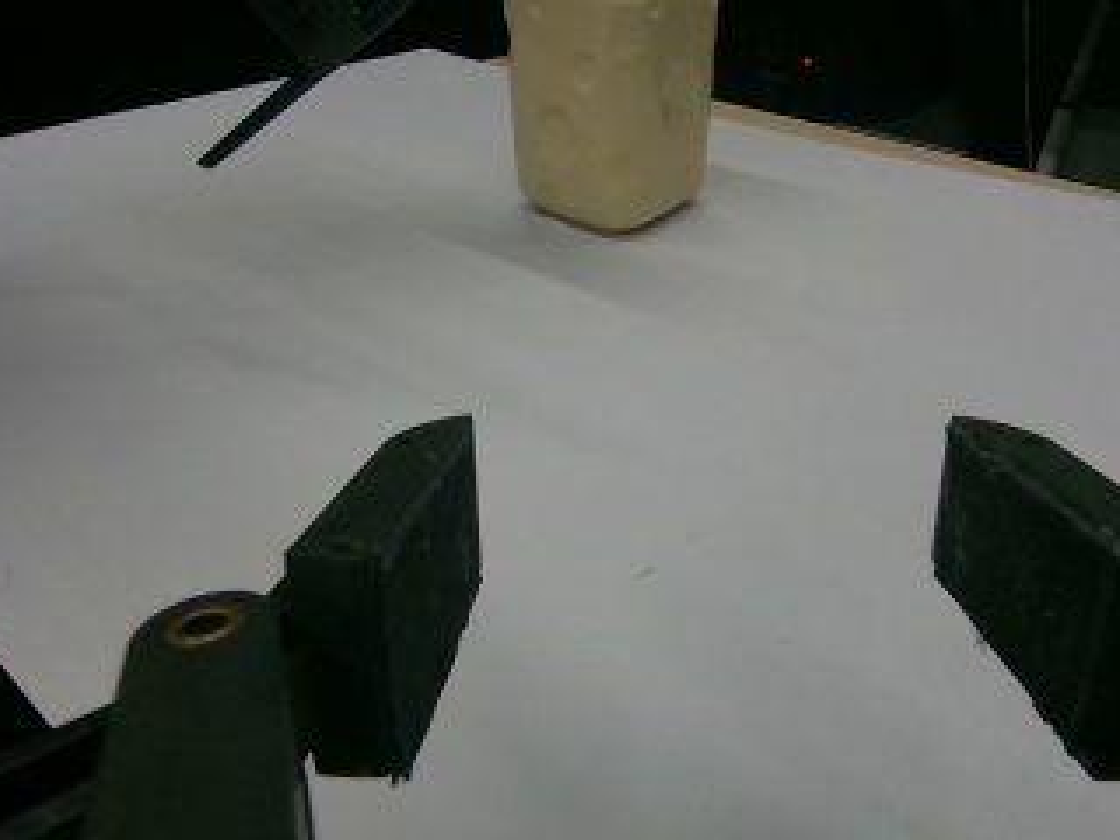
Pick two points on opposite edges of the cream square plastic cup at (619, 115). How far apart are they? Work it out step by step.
Physical span: about 9.7 cm
Edges: (512, 115), (708, 115)
Span in the image = 708 - 512 = 196 px
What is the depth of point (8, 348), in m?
0.295
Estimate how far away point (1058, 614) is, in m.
0.076
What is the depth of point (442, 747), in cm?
17.1
